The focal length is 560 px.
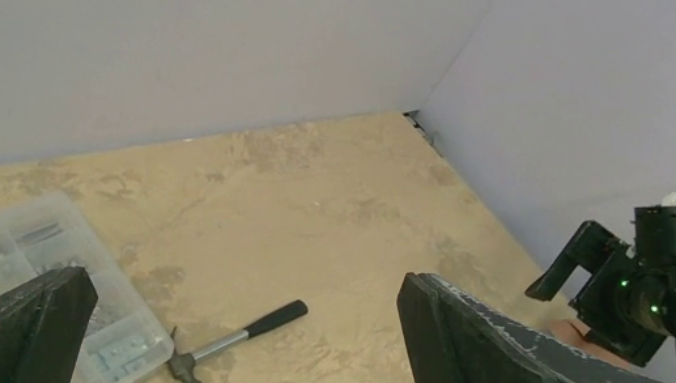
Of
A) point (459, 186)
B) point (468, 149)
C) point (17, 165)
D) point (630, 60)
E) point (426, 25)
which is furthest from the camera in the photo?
point (468, 149)

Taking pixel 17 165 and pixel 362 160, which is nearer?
pixel 17 165

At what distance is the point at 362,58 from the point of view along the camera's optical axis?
81.3cm

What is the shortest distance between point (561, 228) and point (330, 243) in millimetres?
380

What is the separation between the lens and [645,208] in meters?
0.543

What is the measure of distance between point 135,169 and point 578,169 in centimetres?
61.1

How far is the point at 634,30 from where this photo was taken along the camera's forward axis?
75.5 centimetres

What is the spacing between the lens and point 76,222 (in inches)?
20.54

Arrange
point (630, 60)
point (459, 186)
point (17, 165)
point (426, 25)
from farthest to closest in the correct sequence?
point (459, 186)
point (426, 25)
point (630, 60)
point (17, 165)

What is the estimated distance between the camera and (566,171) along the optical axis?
0.853 metres

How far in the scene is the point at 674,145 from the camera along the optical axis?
745 millimetres

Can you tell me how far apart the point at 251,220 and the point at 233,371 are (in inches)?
7.82

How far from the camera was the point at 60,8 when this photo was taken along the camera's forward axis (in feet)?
1.580

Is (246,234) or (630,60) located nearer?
(246,234)

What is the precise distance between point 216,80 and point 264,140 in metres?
0.135

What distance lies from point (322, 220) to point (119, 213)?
25.5 centimetres

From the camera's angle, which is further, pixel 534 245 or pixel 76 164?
pixel 534 245

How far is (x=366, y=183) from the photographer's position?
32.16 inches

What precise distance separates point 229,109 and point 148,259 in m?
0.244

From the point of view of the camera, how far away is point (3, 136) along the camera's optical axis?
546mm

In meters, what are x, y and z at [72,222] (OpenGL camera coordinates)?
(-0.258, -0.031, -0.519)

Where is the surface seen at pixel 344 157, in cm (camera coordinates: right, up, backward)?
(0.7, 5.0, -83.3)

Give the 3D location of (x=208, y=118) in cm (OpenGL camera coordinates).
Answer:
(-16.9, 9.5, -71.5)
